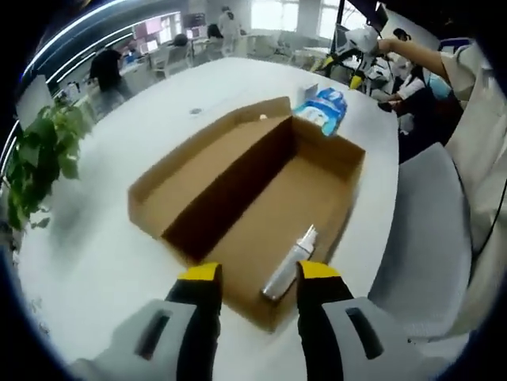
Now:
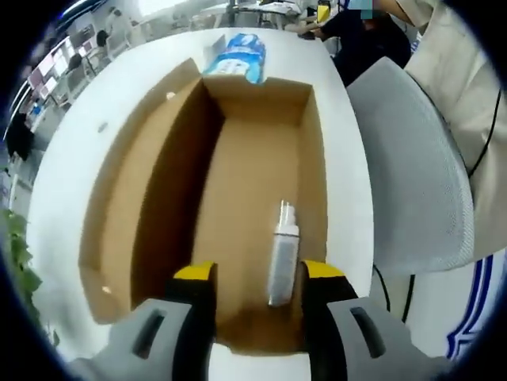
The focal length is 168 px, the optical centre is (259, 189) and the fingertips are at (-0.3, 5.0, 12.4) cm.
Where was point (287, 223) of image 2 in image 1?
[308, 241]
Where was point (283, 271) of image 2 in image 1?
[286, 272]
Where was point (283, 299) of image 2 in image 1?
[276, 294]
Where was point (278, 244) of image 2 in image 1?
[294, 252]
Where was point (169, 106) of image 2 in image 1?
[258, 125]
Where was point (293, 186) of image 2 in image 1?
[324, 219]
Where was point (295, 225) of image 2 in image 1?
[312, 245]
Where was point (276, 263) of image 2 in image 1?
[284, 265]
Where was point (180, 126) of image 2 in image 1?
[260, 146]
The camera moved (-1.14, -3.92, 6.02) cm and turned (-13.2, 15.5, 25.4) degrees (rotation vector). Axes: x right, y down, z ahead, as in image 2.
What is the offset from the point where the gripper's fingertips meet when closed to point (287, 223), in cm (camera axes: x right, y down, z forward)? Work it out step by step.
In image 1: (308, 241)
Lens distortion: small
Without the rotation = (308, 241) rotated by (13.2, -15.5, -25.4) degrees = (270, 186)
Shift in y = 186 - 223 = -37 px
Pixels from centre = 186 - 189 = -3 px
Depth = (focal length * move down - pixels from centre * move ahead) / shift = (168 * (-3.92) - (-3) * 6.02) / (-37) = (-658.56 - (-18.06)) / (-37) = -640.5 / (-37) = 17.3 cm
Right of the camera ≈ 3.0 cm
Down from the camera ≈ 3.6 cm
Offset = (right, down, depth) - fingertips = (3.0, 3.6, 17.3) - (-0.3, 5.0, 12.4) = (3.3, -1.4, 4.9) cm
Would the fingertips close on that exact spot? no
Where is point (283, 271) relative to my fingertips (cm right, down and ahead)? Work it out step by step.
In image 1: (286, 272)
Lens distortion: small
Without the rotation = (286, 272) rotated by (13.2, -15.5, -25.4) degrees = (263, 220)
Shift in y = 220 - 271 = -51 px
Pixels from centre = 220 - 189 = 31 px
Depth = (focal length * move down - pixels from centre * move ahead) / shift = (168 * (-3.92) - 31 * 6.02) / (-51) = (-658.56 - 186.62) / (-51) = -845.18 / (-51) = 16.6 cm
Right of the camera ≈ 2.6 cm
Down from the camera ≈ 8.9 cm
Offset = (right, down, depth) - fingertips = (2.6, 8.9, 16.6) - (-0.3, 5.0, 12.4) = (2.9, 3.9, 4.2) cm
Would the fingertips close on that exact spot? no
